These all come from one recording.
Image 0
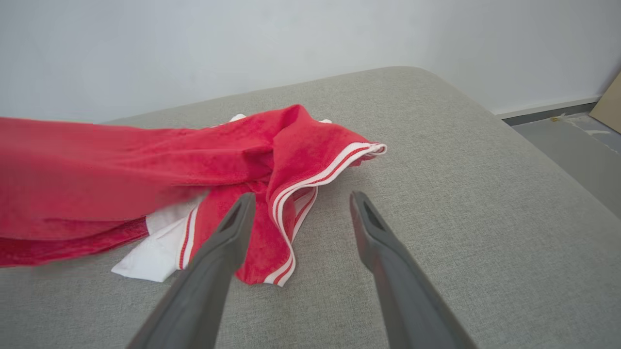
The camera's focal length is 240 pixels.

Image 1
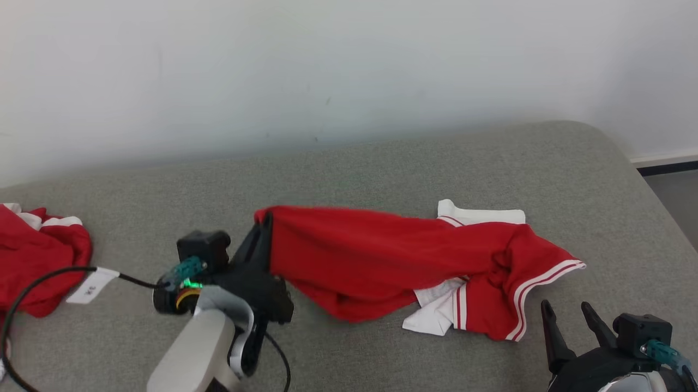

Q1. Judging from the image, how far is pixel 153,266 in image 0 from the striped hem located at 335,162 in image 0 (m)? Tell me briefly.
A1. Around 0.162 m.

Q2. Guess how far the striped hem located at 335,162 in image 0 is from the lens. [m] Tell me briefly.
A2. That's 0.180 m.

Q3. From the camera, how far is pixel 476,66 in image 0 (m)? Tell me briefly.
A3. It's about 0.626 m away.

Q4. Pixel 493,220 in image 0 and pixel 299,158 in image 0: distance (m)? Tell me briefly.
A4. approx 0.176 m

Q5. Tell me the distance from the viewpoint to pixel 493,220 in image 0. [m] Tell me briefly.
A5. Close to 0.203 m.

